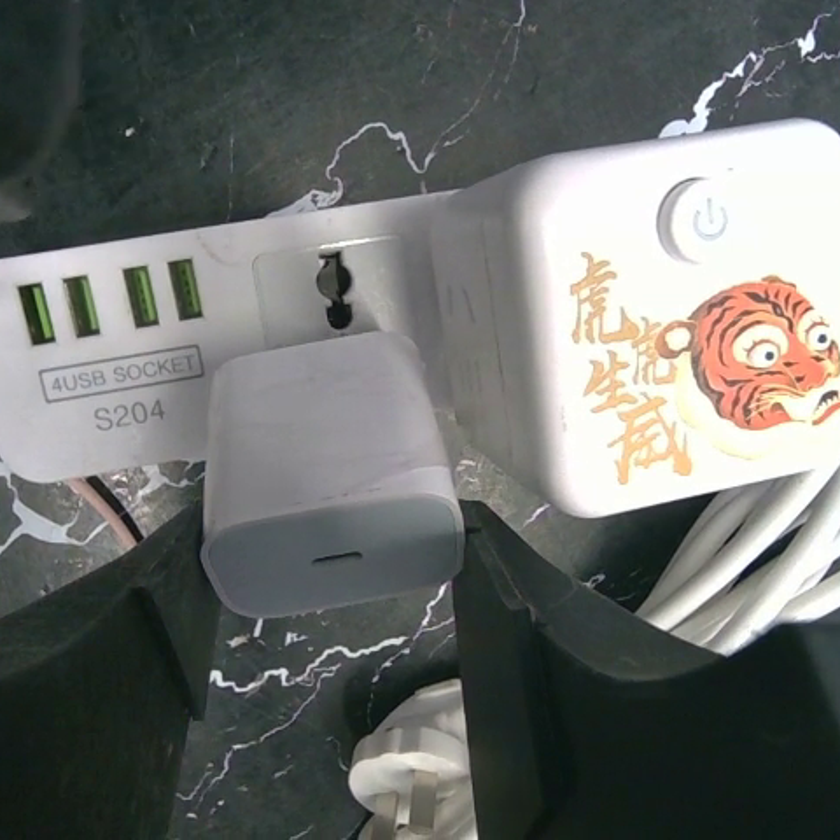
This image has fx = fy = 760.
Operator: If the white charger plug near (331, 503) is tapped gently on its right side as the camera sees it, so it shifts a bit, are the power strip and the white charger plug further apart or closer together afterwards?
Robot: Closer together
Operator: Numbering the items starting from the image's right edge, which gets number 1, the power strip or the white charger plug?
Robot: The white charger plug
